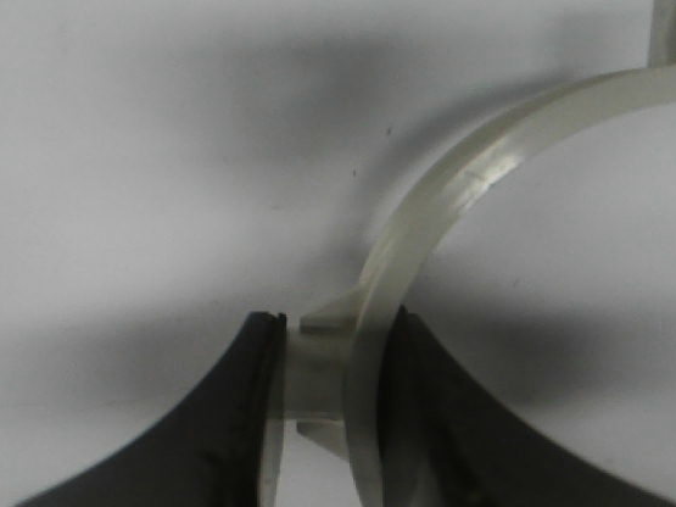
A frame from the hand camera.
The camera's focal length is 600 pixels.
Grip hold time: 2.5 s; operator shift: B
Question: Figure out the depth difference between pixel 99,290 and the closer clamp at 489,172
In meters, please. Roughly is fine. Number only.
Answer: 0.04

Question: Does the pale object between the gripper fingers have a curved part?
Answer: Yes, it has a long curved part.

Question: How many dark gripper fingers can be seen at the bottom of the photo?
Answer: Two dark gripper fingers can be seen.

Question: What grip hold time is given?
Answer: The grip hold time given is 2.5 s.

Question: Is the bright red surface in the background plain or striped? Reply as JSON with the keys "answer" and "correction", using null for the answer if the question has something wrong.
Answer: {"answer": null, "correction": "The surface in the background is pale grey, not bright red."}

